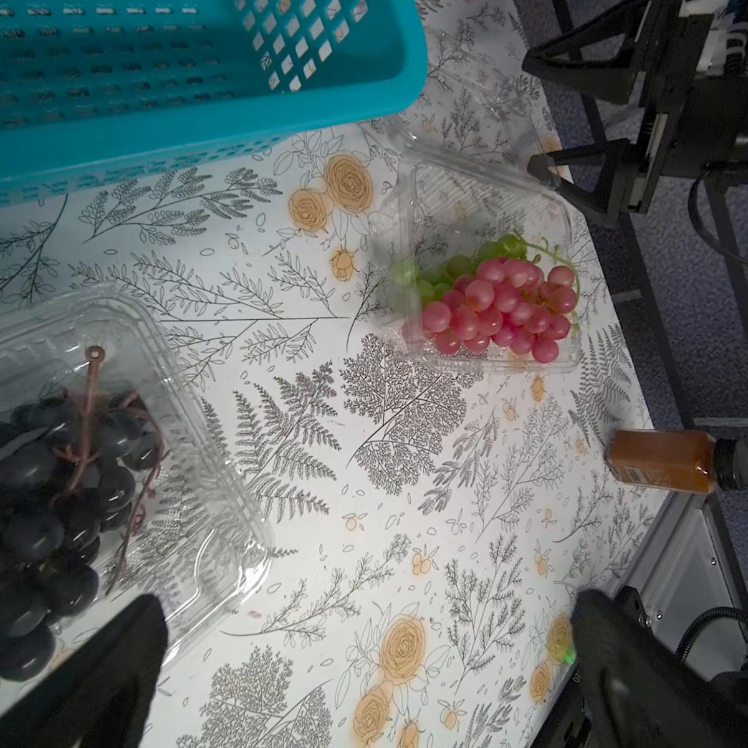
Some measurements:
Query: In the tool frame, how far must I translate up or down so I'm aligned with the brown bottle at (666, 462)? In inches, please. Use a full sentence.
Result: The up/down move of the end effector in its own frame that lines it up with the brown bottle at (666, 462) is 6 in down.
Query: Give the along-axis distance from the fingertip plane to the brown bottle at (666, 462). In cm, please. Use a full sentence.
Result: The remaining forward travel before the fingers are even with the brown bottle at (666, 462) is 25 cm.
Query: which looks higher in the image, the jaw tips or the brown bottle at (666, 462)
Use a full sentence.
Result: In the image, the brown bottle at (666, 462) appears higher than the jaw tips.
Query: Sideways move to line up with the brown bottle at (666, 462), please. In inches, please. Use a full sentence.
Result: In the left-right direction, the brown bottle at (666, 462) is displaced from the claw by 11 in to the right.
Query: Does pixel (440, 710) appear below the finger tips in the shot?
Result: Yes.
